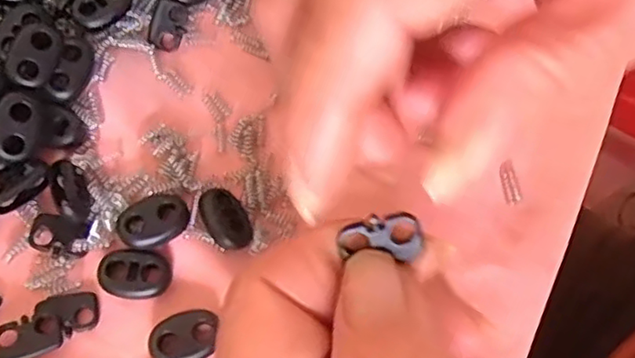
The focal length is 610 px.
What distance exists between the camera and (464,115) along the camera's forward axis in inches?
4.61

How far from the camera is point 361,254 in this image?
0.130 metres

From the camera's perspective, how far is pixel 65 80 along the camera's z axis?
199mm

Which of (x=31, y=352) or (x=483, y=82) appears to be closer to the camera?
(x=483, y=82)

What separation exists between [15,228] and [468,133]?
5.78 inches

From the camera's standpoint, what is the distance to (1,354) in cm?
17.1

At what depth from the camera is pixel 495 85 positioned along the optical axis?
11.8 centimetres

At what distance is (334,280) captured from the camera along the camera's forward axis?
5.25 inches

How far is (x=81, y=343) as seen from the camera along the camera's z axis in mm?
179

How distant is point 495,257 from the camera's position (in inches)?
7.99

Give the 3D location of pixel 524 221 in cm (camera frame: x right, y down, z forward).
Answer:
(7.1, 1.4, 20.7)

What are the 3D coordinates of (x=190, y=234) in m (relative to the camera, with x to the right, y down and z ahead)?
(-0.040, 0.017, 0.191)

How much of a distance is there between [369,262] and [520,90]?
1.81 inches

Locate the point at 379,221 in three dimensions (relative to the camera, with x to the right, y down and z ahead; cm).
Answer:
(1.3, 0.9, 12.9)

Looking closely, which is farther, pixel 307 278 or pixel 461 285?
pixel 461 285

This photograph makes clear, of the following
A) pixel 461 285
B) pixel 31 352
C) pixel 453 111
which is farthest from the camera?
pixel 461 285

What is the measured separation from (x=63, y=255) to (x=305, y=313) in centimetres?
9.6

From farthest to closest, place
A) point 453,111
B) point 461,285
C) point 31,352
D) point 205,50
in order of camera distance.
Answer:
point 205,50, point 461,285, point 31,352, point 453,111

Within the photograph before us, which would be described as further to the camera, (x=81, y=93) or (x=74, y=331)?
(x=81, y=93)

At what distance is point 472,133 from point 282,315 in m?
0.053

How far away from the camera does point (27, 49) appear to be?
19.2cm

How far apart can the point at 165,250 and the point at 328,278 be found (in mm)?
78
